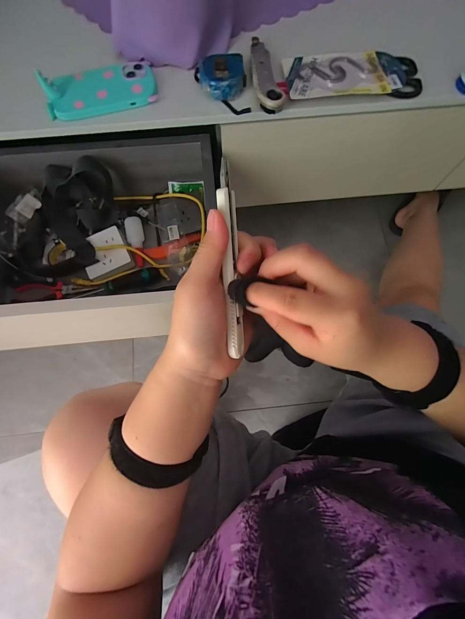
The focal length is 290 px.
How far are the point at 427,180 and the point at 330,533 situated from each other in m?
0.793

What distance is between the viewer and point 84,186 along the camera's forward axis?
0.545m

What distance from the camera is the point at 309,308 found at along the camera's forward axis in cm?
18.0

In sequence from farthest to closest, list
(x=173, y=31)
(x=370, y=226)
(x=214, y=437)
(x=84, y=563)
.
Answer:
(x=370, y=226), (x=173, y=31), (x=214, y=437), (x=84, y=563)

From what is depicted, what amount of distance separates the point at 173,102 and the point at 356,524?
58.1 centimetres

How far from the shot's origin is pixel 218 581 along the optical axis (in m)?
0.189

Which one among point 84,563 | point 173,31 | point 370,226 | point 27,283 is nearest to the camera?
point 84,563

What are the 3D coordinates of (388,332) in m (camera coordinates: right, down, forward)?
(0.113, 0.016, 0.207)

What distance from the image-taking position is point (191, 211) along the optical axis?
58.7 centimetres

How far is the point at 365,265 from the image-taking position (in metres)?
0.813

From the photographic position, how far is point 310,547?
19.5cm

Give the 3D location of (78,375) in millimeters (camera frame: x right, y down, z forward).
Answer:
(-415, 179, 775)

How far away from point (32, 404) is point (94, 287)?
17.52 inches

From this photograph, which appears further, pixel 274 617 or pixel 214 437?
pixel 214 437

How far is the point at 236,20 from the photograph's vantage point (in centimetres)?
45.8

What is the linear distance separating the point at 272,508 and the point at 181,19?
610mm

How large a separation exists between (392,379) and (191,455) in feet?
0.574

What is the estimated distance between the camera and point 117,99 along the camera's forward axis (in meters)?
0.431

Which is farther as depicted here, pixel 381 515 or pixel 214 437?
pixel 214 437

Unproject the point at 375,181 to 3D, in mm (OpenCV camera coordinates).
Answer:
(389, -348, 778)

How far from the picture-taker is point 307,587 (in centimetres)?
18.1

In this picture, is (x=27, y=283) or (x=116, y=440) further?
(x=27, y=283)

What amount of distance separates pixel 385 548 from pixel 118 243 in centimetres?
58.0
